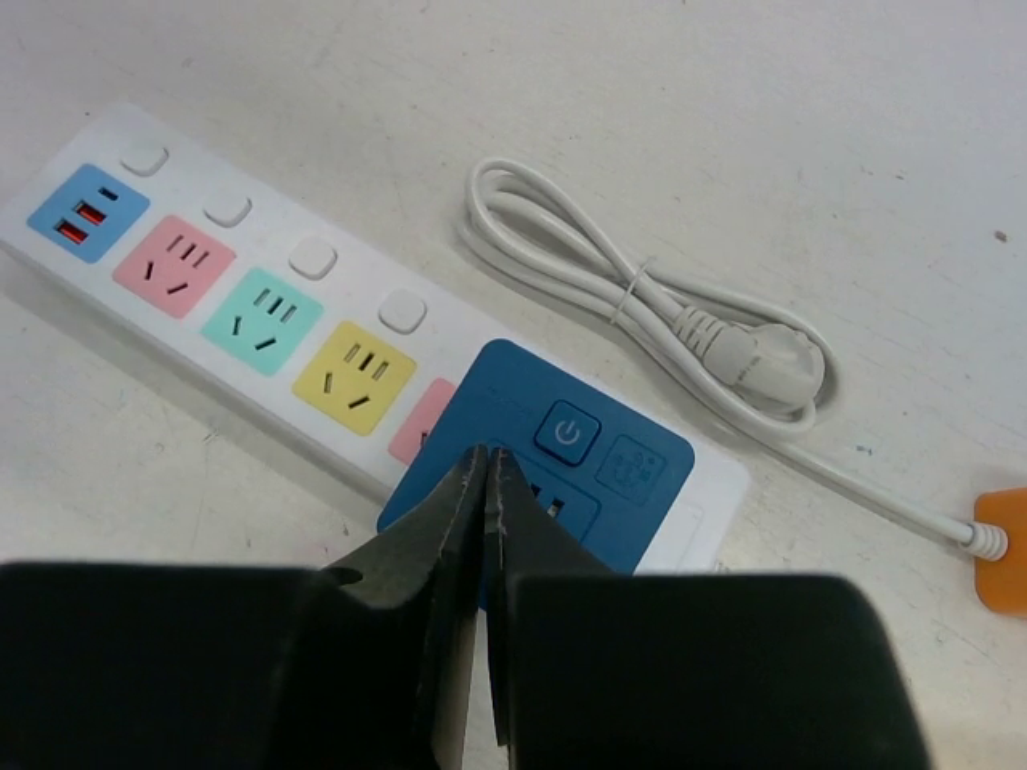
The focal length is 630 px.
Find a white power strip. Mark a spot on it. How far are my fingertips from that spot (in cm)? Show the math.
Where the fingertips would meet: pixel (487, 464), depth ≈ 14.9 cm
White power strip: pixel (183, 247), depth ≈ 24.2 cm
Ahead = object depth - fingertip depth = 24.2 - 14.9 = 9.3 cm
Right of the fingertips ≈ -12.2 cm
Down from the fingertips ≈ -7.3 cm
Total distance = sqrt(ahead^2 + right^2 + down^2) = sqrt(9.3^2 + (-12.2)^2 + (-7.3)^2) = 17.0 cm
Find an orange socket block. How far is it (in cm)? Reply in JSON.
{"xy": [1000, 581], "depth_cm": 24.0}
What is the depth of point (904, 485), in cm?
26.2
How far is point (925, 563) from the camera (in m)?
0.25
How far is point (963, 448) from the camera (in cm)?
26.9
